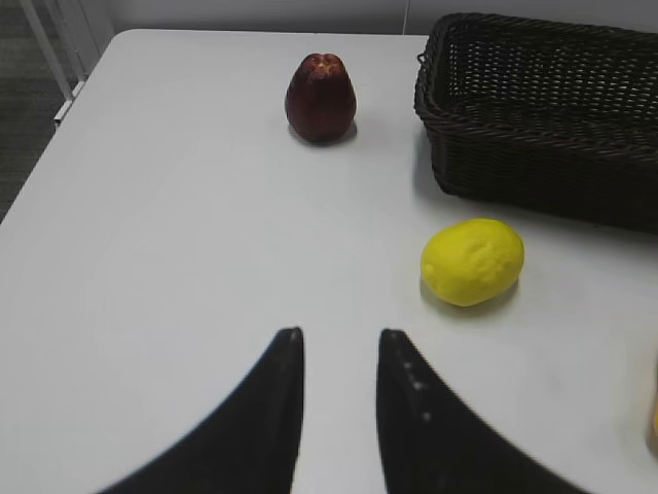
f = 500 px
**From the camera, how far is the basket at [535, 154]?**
0.386 m

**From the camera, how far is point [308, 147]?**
0.503 m

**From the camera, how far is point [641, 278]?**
0.394 m

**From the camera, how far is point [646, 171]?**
0.357 m

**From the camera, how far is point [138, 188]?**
0.468 m

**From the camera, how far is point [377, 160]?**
0.490 m

